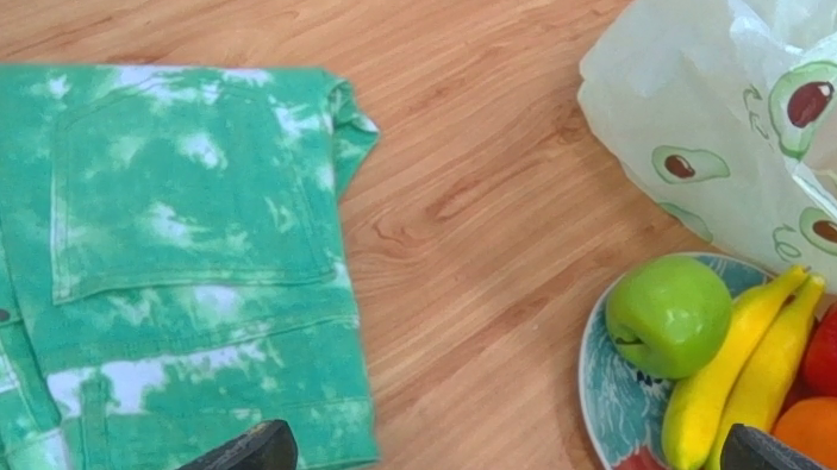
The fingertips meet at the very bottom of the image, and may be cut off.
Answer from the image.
Input: How far away along the pointing direction is the green apple at 667,314 from the gripper fingertips? In millimeters, please. Answer in a sentence.
Output: In the gripper's forward direction, the gap from the tips to the green apple at 667,314 measures 246mm.
Input: Sideways distance, fingertips to the folded green-and-white cloth at 113,254? In millimeters, please. Answer in a sentence.
Output: The left-right offset of the folded green-and-white cloth at 113,254 with respect to the end effector is 235mm to the left.
Input: Determine if the end effector, advanced 140mm along its pointing direction, would still be short of the folded green-and-white cloth at 113,254.
Output: yes
Input: Is the patterned plate at 618,432 within a radius of 600mm around the gripper fingertips?
Output: yes
